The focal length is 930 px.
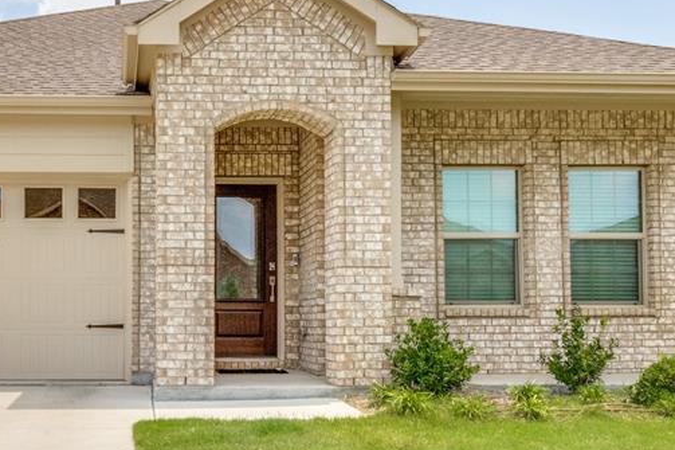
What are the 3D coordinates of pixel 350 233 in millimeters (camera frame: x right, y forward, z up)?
(126, 9663, -77)

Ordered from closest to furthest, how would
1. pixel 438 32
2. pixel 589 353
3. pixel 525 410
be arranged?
pixel 525 410 < pixel 589 353 < pixel 438 32

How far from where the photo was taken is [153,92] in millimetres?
9934

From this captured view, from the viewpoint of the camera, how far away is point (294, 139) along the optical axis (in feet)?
37.8

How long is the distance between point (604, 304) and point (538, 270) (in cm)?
96

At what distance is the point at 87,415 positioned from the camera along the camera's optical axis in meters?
8.58

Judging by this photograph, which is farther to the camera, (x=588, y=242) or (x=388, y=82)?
(x=588, y=242)

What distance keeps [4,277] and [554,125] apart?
685cm

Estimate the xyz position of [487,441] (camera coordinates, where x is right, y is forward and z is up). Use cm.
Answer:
(112, 742, -163)

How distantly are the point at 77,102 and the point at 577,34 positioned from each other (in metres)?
7.06

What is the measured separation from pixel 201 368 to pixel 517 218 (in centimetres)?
442

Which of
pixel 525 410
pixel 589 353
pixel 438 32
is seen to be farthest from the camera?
pixel 438 32

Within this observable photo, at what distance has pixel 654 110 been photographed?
11811 millimetres

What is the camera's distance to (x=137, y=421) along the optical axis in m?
8.31

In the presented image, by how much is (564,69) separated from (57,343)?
6643 mm

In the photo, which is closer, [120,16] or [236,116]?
[236,116]

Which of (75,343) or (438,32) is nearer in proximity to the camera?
(75,343)

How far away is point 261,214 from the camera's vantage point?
462 inches

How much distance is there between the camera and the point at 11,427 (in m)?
7.97

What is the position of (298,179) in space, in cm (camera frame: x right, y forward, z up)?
(-49, 1149, 56)

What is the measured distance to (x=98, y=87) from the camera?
1069 centimetres

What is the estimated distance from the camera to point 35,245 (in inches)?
422

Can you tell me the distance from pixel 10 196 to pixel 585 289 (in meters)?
7.00
